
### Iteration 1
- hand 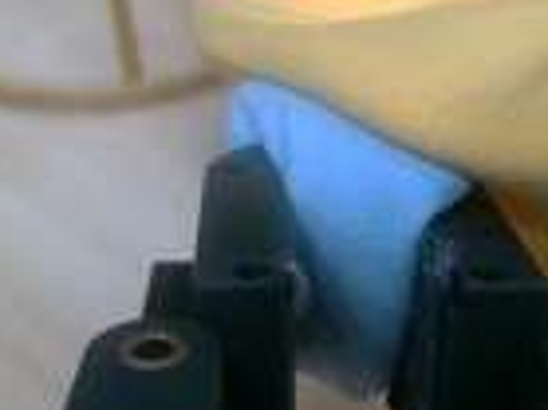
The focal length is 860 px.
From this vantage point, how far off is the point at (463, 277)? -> I'd say 7.9 centimetres.
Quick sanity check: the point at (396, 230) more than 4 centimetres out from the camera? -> yes
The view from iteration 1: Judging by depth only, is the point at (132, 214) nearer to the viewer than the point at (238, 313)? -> no
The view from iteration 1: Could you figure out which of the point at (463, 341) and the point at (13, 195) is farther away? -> The point at (13, 195) is more distant.

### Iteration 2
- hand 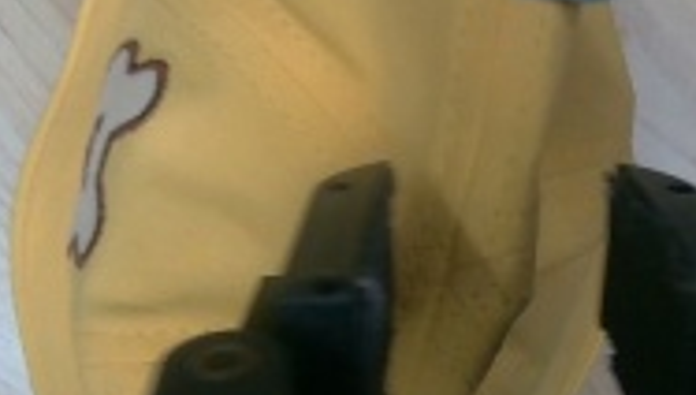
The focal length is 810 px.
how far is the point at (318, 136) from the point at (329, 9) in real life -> Just about 2.1 centimetres.
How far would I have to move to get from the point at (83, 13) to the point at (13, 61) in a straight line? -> Just about 2.4 centimetres.
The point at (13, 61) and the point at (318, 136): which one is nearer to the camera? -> That would be the point at (318, 136).
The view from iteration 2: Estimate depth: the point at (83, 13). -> The camera is 23.0 centimetres from the point at (83, 13).
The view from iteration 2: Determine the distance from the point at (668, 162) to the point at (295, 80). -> Approximately 16.2 centimetres.
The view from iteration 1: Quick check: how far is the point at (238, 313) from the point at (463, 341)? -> 2.0 centimetres
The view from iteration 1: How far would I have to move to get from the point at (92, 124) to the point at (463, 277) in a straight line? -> They're about 16.1 centimetres apart.
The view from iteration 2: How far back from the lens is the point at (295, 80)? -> The point at (295, 80) sits about 13.7 centimetres away.
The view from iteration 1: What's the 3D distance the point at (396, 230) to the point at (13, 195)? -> Estimated: 14.0 centimetres.
